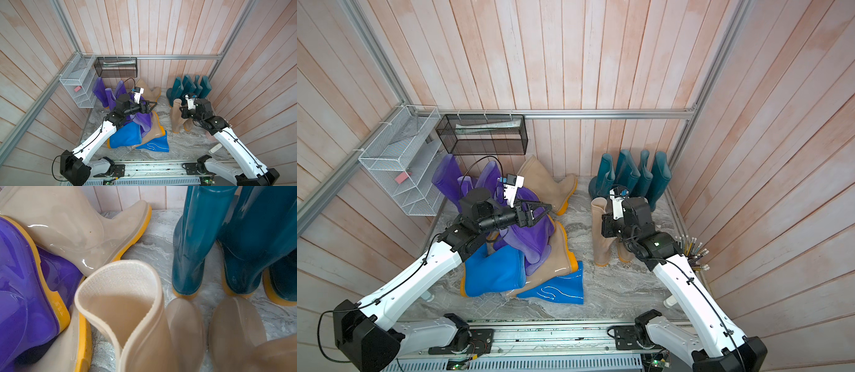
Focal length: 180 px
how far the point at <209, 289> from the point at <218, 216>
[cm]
22.6 centimeters
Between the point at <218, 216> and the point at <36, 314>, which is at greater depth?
the point at <36, 314>
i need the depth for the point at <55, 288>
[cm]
35.3 centimeters
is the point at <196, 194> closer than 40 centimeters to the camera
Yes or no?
yes
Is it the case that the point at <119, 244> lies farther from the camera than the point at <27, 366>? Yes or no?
yes
